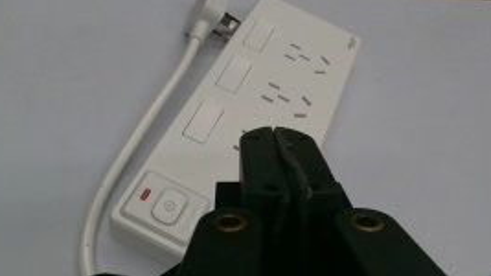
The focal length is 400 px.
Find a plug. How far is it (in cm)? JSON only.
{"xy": [210, 19], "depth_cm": 27.8}
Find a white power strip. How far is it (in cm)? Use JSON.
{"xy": [274, 80], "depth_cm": 26.4}
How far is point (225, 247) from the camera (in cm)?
6.9
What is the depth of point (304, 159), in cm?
9.6
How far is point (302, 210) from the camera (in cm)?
8.3
